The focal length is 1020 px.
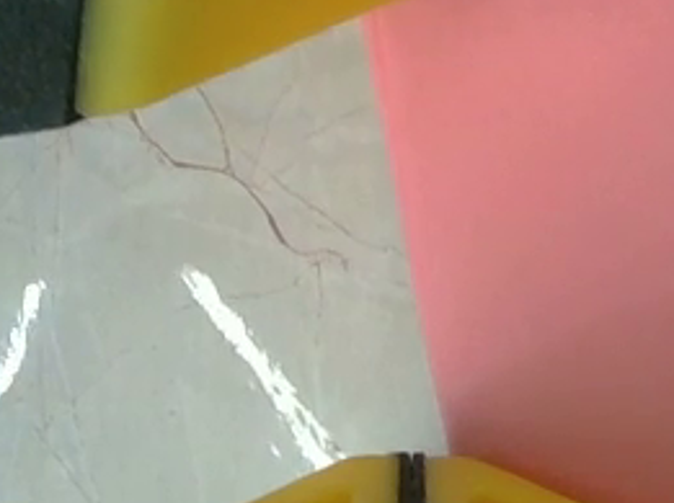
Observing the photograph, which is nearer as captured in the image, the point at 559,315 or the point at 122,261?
the point at 559,315

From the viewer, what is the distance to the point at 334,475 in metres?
0.087

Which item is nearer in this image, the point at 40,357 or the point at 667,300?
the point at 667,300

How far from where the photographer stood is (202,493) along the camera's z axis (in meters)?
0.127

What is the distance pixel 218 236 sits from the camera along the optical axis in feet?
0.391

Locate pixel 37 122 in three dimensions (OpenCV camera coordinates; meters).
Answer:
(-0.020, -0.009, 0.067)

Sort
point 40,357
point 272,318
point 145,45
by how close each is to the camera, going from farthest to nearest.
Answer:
point 40,357 > point 272,318 > point 145,45

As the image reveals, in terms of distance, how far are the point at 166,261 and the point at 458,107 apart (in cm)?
4.9

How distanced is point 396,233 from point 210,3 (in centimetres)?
4.1

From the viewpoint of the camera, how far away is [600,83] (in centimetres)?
8.2

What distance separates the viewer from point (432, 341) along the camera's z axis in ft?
0.325

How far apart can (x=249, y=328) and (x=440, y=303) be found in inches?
1.12

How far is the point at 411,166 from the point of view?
0.319ft

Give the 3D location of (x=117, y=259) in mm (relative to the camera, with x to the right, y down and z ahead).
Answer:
(-28, 1, 133)

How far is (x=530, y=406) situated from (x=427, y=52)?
0.034 m

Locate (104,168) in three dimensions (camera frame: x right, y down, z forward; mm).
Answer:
(-30, -11, 132)

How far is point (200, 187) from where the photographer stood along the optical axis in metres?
0.120

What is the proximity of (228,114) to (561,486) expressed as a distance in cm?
5.4

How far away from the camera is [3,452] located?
159mm

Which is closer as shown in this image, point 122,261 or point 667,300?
point 667,300

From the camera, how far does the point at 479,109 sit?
0.091 metres

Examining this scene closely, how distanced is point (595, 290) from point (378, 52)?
31 millimetres

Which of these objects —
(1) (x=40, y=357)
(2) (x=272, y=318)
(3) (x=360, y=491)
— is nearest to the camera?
(3) (x=360, y=491)
